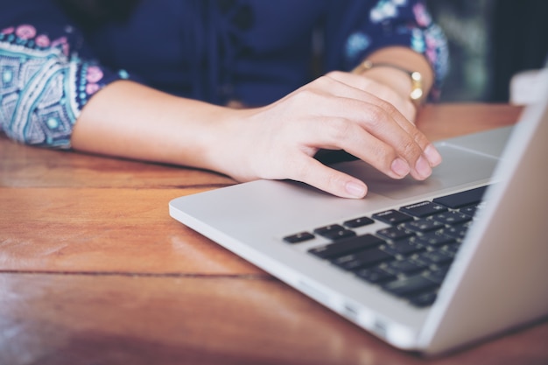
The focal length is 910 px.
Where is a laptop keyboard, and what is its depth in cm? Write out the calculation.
Pixel: (401, 244)
Opposite edges: (285, 241), (467, 228)
Size in pixels = √((467 - 285)² + (241 - 228)²) = 182 px
Physical size ≈ 11.4 cm
Depth = focal length · physical size / size in pixels = 910 · 11.4 / 182 = 57.0 cm
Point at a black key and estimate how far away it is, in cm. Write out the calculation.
Pixel: (347, 246)
Opposite edges: (311, 253), (383, 241)
Size in pixels = √((383 - 311)² + (253 - 241)²) = 73 px
Physical size ≈ 4.6 cm
Depth = focal length · physical size / size in pixels = 910 · 4.6 / 73 = 57.3 cm
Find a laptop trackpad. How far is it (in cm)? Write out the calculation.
Pixel: (439, 180)
Opposite edges: (333, 166), (495, 166)
Size in pixels = 495 - 333 = 162 px
Physical size ≈ 13.1 cm
Depth = focal length · physical size / size in pixels = 910 · 13.1 / 162 = 73.6 cm
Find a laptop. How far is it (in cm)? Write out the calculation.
Pixel: (408, 240)
Opposite edges: (172, 216), (547, 237)
Size in pixels = √((547 - 172)² + (237 - 216)²) = 376 px
Physical size ≈ 22.8 cm
Depth = focal length · physical size / size in pixels = 910 · 22.8 / 376 = 55.2 cm
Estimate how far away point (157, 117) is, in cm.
86.3
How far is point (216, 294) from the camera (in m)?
0.576
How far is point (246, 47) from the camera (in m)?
1.193
